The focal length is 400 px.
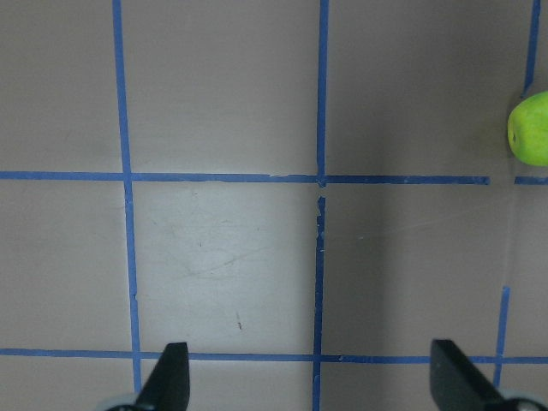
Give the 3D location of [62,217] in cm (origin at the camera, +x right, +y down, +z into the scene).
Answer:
(-26.8, 1.4, 49.8)

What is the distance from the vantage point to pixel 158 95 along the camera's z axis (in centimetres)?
47.2

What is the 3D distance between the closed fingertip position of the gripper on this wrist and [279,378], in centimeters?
41.0

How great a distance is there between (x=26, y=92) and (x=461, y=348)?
63.3 centimetres

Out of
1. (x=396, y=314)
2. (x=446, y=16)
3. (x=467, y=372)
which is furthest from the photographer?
(x=396, y=314)

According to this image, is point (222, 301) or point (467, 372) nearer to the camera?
point (467, 372)

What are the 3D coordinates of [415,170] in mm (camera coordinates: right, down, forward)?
(170, -44, 483)

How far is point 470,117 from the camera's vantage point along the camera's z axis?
1.549 ft

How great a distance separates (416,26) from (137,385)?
1.884ft

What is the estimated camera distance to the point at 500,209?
490 millimetres

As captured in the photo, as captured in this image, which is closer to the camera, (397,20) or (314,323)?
(397,20)

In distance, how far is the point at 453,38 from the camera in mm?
457

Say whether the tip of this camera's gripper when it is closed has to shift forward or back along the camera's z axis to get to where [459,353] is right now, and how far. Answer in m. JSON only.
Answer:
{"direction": "back", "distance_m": 0.029}

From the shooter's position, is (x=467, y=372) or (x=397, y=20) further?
(x=397, y=20)

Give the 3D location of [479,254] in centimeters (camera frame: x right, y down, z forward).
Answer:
(25.5, 6.0, 50.0)

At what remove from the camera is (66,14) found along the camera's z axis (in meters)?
0.458

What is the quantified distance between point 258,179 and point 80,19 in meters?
0.276

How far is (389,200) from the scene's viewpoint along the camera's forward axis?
0.490 m

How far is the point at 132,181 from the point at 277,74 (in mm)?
220

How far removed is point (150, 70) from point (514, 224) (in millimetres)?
481

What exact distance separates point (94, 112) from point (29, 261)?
0.691 ft

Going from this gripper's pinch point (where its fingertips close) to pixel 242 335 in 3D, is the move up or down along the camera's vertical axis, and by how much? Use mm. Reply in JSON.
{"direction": "down", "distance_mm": 111}

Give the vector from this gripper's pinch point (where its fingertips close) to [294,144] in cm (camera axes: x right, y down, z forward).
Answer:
(0.9, -13.3, 32.0)

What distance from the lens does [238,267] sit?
507 mm

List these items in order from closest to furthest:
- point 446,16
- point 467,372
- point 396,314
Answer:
point 467,372 → point 446,16 → point 396,314

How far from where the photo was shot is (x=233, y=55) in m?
0.464

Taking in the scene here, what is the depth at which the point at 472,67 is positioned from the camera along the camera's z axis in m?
0.462
